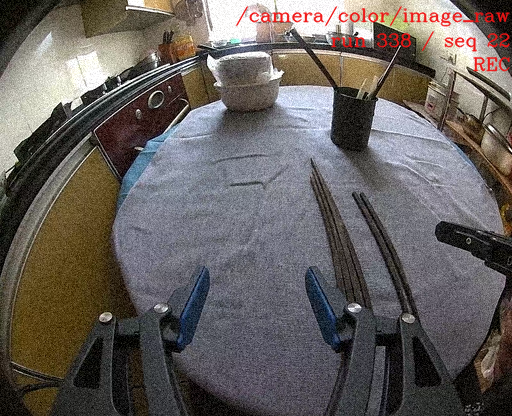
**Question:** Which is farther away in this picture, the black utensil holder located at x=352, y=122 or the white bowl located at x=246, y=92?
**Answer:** the white bowl

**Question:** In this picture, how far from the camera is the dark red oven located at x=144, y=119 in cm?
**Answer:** 42.7 cm

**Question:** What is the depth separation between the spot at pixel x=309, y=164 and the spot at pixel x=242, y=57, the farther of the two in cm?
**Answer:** 4.9 cm

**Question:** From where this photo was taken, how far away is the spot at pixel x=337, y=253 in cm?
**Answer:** 19.6 cm

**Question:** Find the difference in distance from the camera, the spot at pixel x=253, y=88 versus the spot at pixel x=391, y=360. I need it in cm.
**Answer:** 34.0 cm

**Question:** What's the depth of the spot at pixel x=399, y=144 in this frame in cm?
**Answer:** 31.9 cm

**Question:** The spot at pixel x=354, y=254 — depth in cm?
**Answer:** 19.1 cm

